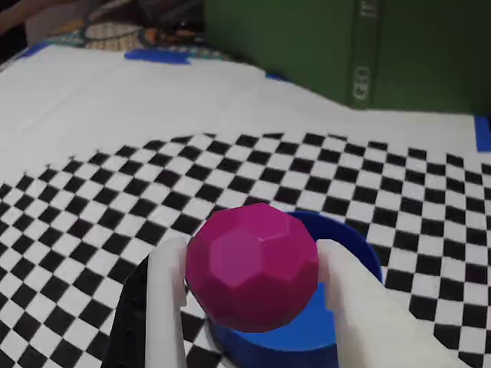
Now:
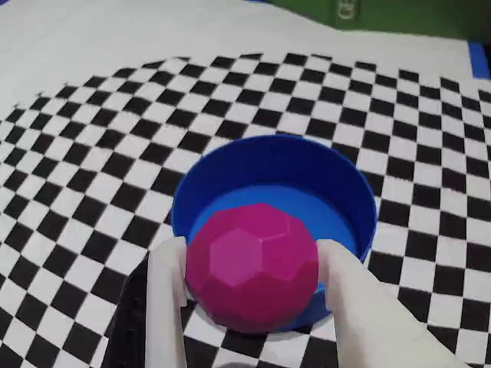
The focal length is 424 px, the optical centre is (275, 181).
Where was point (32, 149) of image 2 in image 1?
[66, 210]
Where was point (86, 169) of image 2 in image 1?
[119, 234]
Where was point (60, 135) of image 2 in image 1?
[93, 199]
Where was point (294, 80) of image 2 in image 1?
[313, 159]
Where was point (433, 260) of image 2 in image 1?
[433, 319]
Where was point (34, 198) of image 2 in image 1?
[68, 255]
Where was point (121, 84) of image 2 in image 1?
[152, 156]
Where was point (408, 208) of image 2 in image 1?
[412, 275]
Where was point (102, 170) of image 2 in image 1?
[135, 236]
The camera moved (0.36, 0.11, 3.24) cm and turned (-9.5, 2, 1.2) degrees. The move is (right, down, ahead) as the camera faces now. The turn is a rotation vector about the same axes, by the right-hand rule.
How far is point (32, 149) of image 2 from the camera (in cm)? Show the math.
In image 1: (66, 210)
Lens distortion: too large to triangulate
Estimated depth ≈ 27.6 cm
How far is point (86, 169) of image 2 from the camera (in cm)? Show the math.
In image 1: (119, 234)
Lens distortion: too large to triangulate
Estimated depth ≈ 26.4 cm
